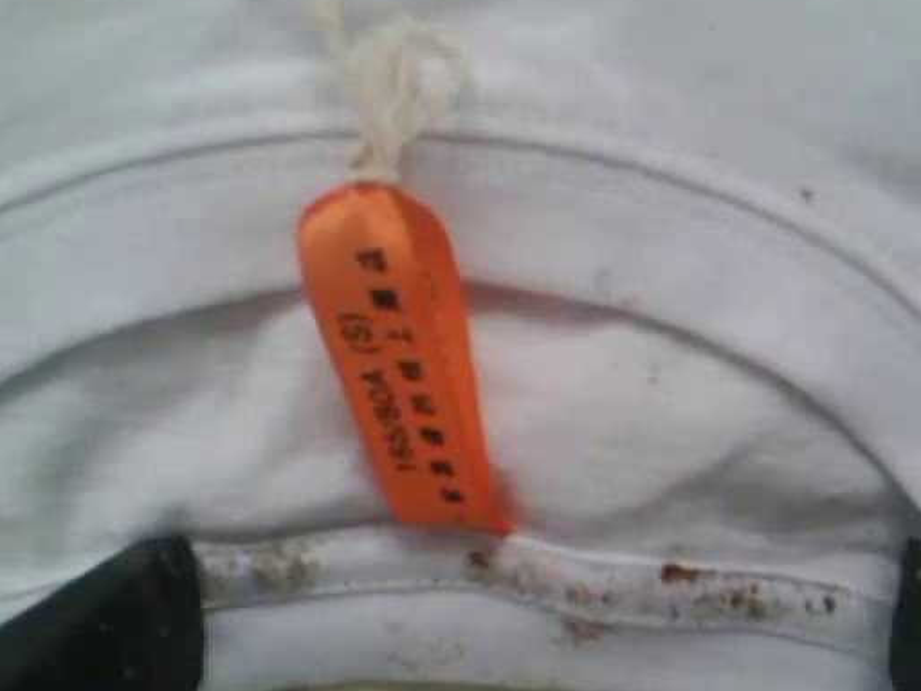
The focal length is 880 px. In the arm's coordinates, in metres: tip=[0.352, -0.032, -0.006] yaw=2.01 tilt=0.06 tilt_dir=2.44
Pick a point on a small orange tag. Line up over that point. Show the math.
Small orange tag: pixel (393, 363)
Going straight down, the gripper lands at: (551, 579)
Gap right in the picture ≈ -0.019 m
Gap up in the picture ≈ 0.037 m
Picture right, in the arm's axes = (cos(yaw), sin(yaw)) = (cos(2.01), sin(2.01)) = (-0.425, 0.905)
Picture up, in the arm's axes = (-sin(yaw), cos(yaw)) = (-0.905, -0.425)
Move = gap right × picture right + gap up × picture up = -0.019 × (-0.425, 0.905) + 0.037 × (-0.905, -0.425) = (-0.025, -0.033) m
Goal = tip + move = (0.352, -0.032) + (-0.025, -0.033) = (0.327, -0.065) m
Distance to move = √((-0.025)² + (-0.033)²) = 0.041 m
Lined up already (within 0.02 m)? 0.041 ≥ 0.02, so no
